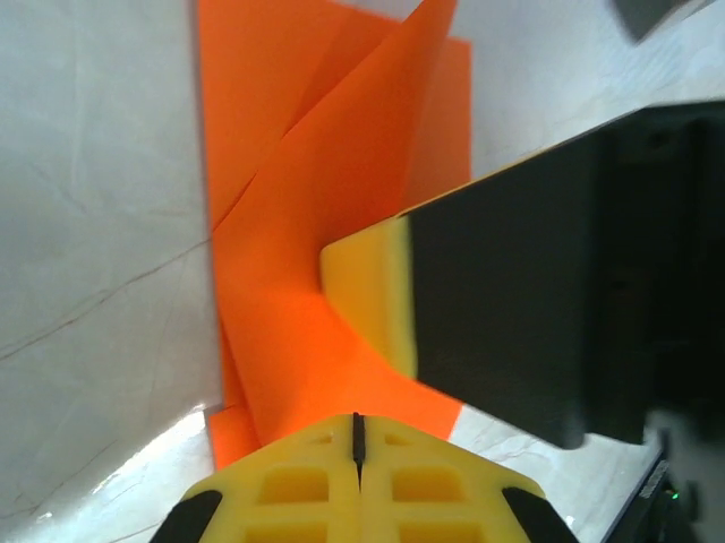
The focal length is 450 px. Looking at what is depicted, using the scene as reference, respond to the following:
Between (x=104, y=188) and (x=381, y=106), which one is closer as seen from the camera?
(x=104, y=188)

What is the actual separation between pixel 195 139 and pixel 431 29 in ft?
0.27

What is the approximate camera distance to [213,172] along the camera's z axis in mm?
99

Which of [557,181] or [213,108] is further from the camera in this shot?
[213,108]

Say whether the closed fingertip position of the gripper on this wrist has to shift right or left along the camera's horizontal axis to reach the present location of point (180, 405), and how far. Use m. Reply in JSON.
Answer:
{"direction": "left", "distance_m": 0.041}

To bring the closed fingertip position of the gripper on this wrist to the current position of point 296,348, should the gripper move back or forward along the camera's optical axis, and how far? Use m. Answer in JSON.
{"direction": "forward", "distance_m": 0.027}

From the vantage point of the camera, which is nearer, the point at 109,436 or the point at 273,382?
the point at 109,436

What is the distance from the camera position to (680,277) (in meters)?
0.07

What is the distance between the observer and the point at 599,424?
0.09 meters

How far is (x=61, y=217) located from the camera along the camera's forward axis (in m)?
0.08

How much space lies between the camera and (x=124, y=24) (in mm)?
85

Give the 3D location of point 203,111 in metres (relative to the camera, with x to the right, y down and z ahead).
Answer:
(-0.033, -0.035, 0.097)

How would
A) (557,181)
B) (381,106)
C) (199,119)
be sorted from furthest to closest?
(381,106) → (199,119) → (557,181)

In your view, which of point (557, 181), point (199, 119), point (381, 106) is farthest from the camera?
point (381, 106)

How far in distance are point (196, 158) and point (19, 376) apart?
0.178ft

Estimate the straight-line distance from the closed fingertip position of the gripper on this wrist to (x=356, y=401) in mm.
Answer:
44

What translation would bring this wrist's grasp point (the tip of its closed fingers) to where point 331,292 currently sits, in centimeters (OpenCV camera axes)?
(-0.7, -3.0, 2.4)

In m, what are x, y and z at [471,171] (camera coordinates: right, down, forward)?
(0.041, -0.036, 0.159)

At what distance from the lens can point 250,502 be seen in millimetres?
61

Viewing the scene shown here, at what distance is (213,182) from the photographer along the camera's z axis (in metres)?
0.10

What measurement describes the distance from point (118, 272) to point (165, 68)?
0.04 m

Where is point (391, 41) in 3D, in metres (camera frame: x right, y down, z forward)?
(0.010, -0.067, 0.128)

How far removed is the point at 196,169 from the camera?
9.7 cm

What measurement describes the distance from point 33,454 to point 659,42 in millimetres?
340

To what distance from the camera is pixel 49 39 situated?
0.08 m

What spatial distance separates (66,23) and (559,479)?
274mm

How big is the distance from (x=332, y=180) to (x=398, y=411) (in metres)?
0.08
